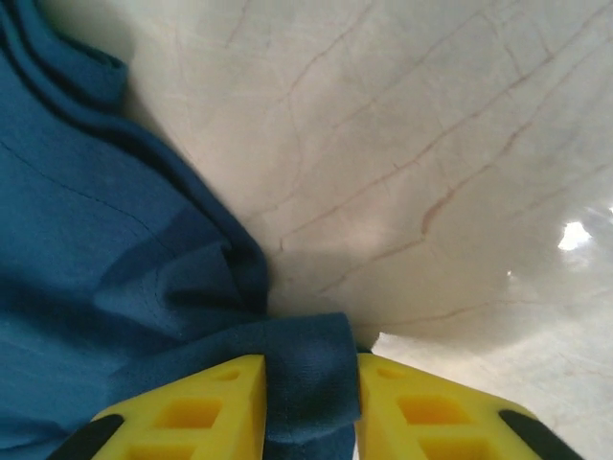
distance from camera to point (x=406, y=161)?
=> Around 8 centimeters.
Give me the range from the camera to point (x=233, y=234).
=> Point (x=233, y=234) sits about 10 centimeters away.
Depth of point (x=88, y=344) from the viewer?
=> The camera is 12 centimeters from point (x=88, y=344).
